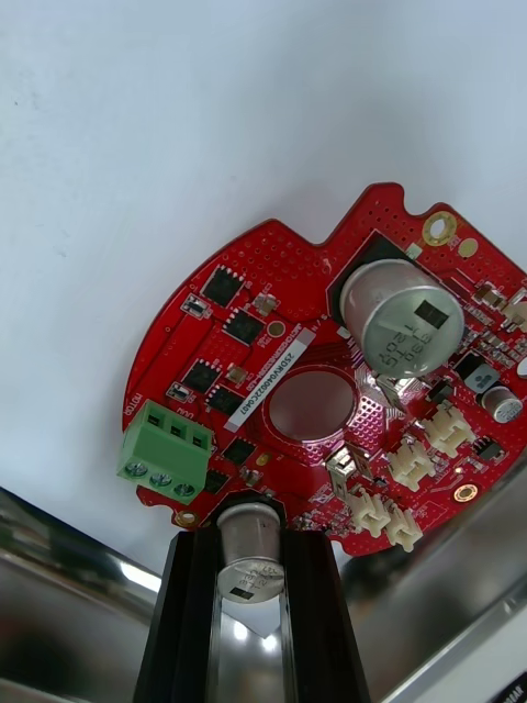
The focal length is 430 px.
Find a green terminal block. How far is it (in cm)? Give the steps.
Location: (161, 450)
Edges: (126, 434), (206, 472)
Apparent size = sqrt((206 - 126)^2 + (472 - 434)^2) = 89 px
Physical size ≈ 2.0 cm
Depth = focal length * physical size / apparent size = 430 * 2.0 / 89 = 9.7 cm
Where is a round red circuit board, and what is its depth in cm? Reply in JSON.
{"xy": [288, 289], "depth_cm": 9.6}
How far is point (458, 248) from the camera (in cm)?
9.7
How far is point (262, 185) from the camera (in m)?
0.092
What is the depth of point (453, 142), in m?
0.098
